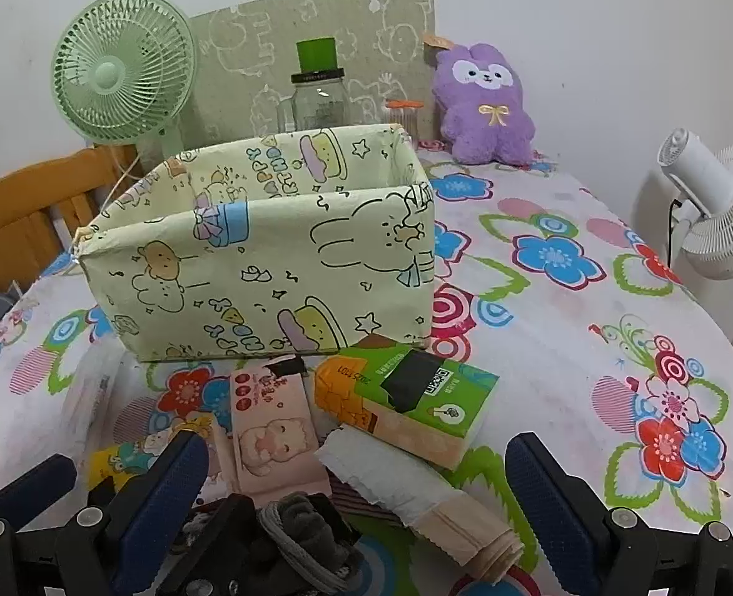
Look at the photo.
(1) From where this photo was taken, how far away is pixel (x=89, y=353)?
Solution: 21.9 centimetres.
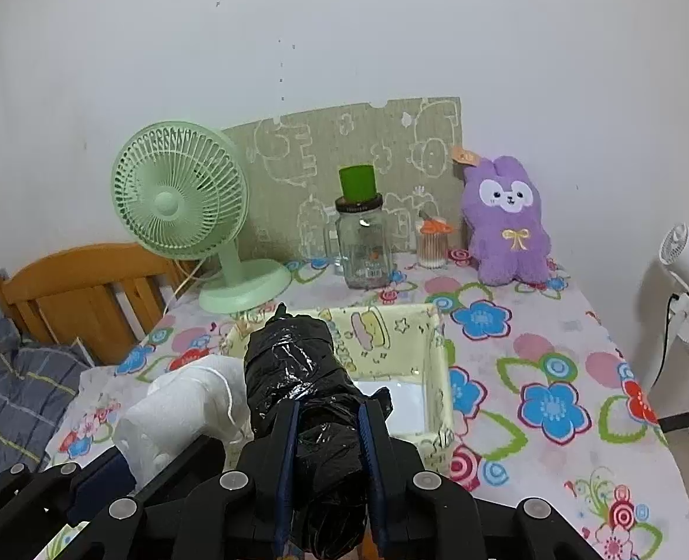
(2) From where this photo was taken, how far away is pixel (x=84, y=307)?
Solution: 83.7 centimetres.
